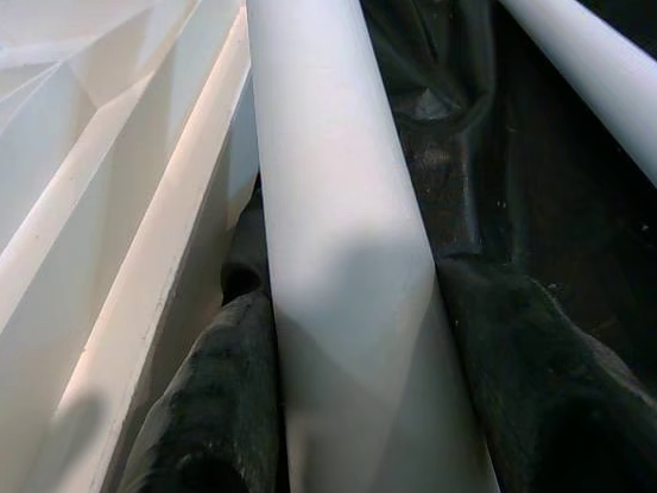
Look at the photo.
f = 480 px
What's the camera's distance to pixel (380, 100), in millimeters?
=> 119 mm
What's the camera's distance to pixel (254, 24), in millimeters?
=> 138 mm
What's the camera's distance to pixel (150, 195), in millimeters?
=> 148 mm
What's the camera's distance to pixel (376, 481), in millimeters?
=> 73 mm
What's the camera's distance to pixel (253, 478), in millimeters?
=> 61 mm
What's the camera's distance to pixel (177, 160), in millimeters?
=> 163 mm
